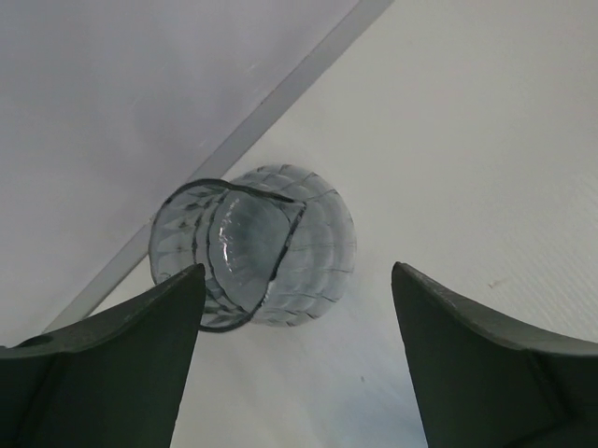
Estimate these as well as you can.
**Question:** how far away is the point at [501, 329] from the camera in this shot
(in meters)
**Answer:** 0.079

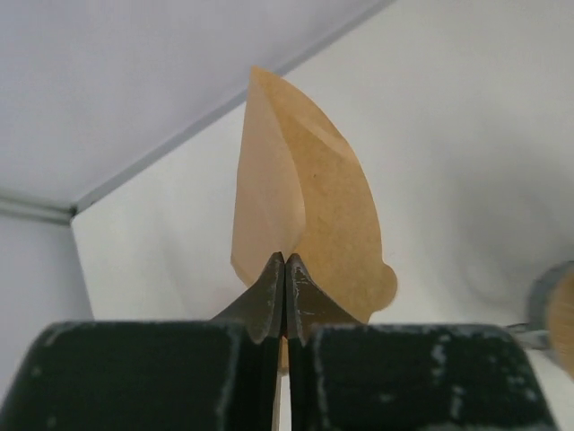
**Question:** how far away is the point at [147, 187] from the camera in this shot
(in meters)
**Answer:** 0.540

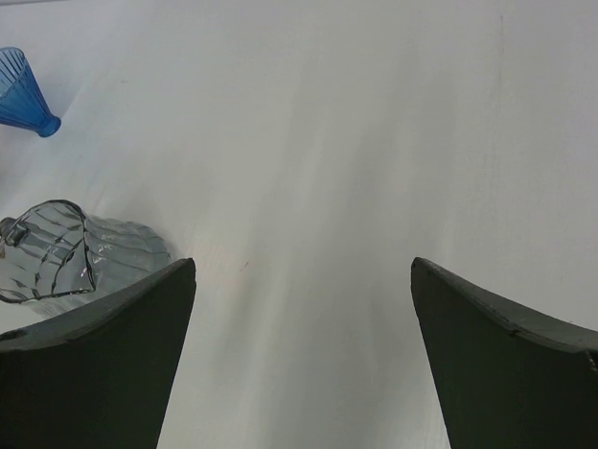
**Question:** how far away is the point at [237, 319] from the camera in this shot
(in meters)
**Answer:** 0.293

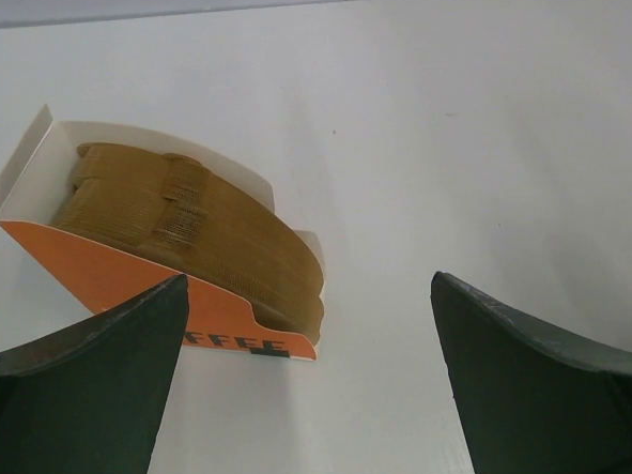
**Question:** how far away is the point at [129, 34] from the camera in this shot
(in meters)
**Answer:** 0.402

